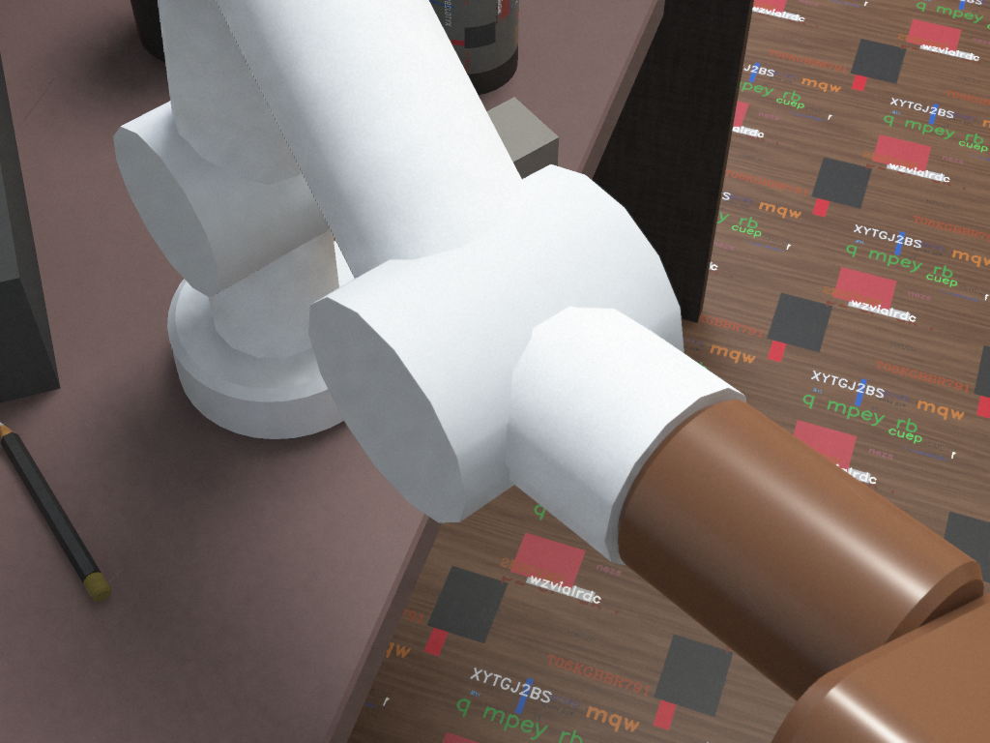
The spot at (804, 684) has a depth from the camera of 36.3 cm.
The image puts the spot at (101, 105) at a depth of 80.1 cm.
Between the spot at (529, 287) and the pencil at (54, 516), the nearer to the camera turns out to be the spot at (529, 287).
